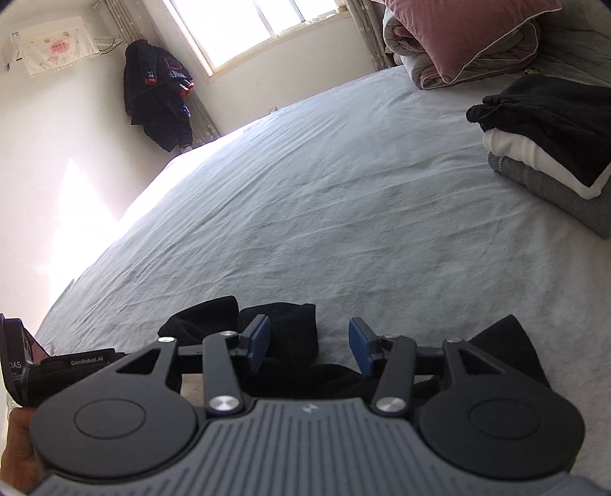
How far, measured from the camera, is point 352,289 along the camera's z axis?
11.31 inches

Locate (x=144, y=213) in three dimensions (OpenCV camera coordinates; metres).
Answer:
(-0.692, -0.171, 1.054)

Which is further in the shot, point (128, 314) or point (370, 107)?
point (370, 107)

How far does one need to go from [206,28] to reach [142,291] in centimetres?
266.9

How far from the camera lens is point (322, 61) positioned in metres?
2.006

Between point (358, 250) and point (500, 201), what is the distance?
18.4cm

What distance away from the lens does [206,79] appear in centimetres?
219.6

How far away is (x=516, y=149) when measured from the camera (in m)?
0.239

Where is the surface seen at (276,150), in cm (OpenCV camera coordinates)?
(-9.3, -30.2, 79.2)

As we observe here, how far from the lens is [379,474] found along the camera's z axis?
3.7 centimetres

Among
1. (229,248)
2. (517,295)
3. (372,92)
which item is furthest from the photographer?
(372,92)

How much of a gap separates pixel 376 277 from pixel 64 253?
2009 millimetres

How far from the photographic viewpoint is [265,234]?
45.2 cm

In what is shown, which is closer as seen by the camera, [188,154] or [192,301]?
[192,301]

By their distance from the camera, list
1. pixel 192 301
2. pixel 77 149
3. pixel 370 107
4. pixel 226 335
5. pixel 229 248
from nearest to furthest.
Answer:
1. pixel 226 335
2. pixel 192 301
3. pixel 229 248
4. pixel 370 107
5. pixel 77 149

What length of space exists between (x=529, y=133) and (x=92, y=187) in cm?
237.4

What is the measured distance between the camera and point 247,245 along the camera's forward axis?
0.446 metres

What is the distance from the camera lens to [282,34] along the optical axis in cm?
192.7

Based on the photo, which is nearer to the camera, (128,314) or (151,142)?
(128,314)

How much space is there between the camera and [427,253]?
0.910 ft

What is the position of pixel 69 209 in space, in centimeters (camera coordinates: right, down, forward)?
(-166.3, -30.9, 144.9)

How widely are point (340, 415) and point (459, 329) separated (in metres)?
0.189

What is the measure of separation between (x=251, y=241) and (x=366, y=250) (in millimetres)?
205
